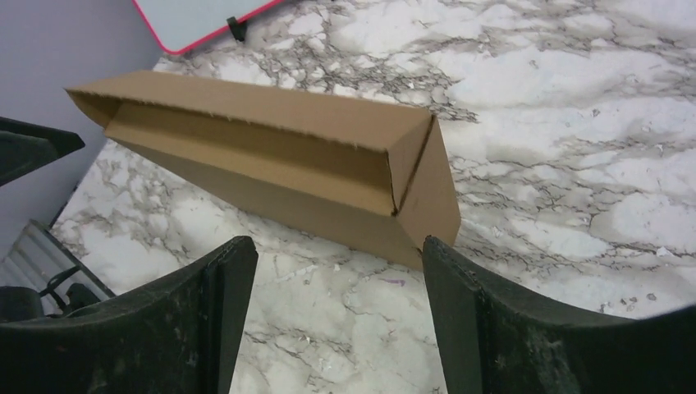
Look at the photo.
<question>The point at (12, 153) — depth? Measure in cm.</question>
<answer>20.8 cm</answer>
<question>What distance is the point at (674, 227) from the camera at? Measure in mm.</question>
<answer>280 mm</answer>
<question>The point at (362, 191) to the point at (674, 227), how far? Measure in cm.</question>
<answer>27.1 cm</answer>
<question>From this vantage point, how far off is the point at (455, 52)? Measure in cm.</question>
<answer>40.3 cm</answer>
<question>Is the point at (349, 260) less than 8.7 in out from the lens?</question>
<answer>Nope</answer>
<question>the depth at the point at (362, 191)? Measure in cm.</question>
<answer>18.4 cm</answer>
